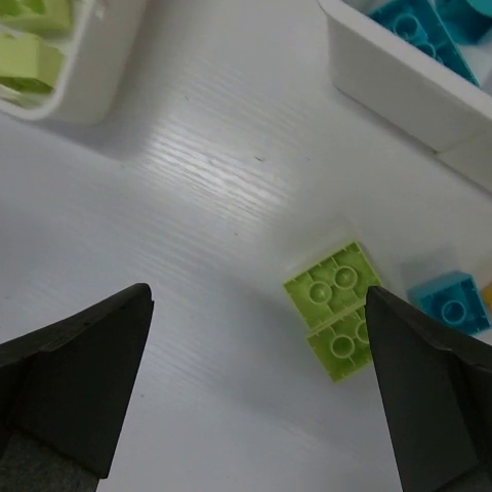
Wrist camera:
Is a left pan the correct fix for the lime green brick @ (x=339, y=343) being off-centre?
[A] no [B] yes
A
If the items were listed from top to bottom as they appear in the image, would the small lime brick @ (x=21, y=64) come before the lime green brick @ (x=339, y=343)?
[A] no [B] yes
B
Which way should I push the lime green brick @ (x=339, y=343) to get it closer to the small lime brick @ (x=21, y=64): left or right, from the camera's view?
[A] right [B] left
B
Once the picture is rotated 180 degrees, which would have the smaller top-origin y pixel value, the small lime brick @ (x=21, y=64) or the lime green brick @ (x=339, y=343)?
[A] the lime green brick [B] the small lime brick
A
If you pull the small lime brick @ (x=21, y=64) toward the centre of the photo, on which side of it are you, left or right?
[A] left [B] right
B
